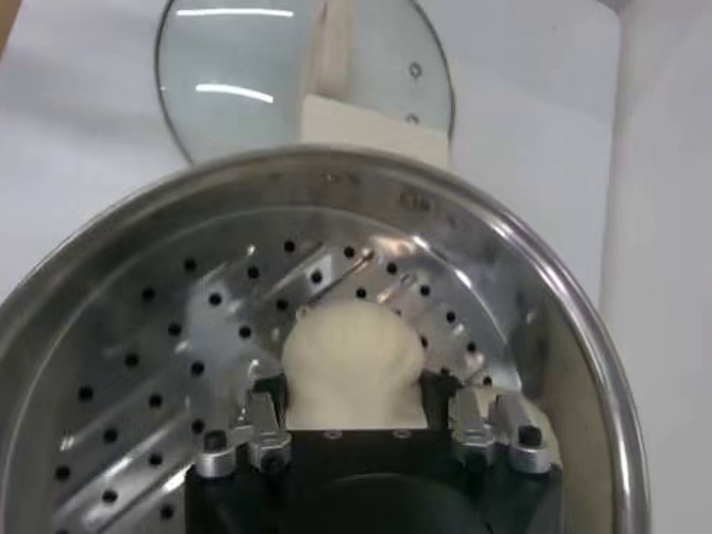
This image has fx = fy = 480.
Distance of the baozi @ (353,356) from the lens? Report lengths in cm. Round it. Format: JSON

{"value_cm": 22}

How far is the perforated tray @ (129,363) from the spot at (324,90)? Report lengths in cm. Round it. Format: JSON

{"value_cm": 24}

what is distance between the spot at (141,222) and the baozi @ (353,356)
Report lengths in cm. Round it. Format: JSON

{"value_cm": 12}

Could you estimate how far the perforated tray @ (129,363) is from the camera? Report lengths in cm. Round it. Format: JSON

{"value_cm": 23}

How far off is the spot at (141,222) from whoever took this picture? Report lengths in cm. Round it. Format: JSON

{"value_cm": 22}

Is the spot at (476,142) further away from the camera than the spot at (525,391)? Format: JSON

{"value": true}

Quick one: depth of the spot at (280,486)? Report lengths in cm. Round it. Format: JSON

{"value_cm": 14}

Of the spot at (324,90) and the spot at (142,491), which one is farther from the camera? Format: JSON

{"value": "spot at (324,90)"}

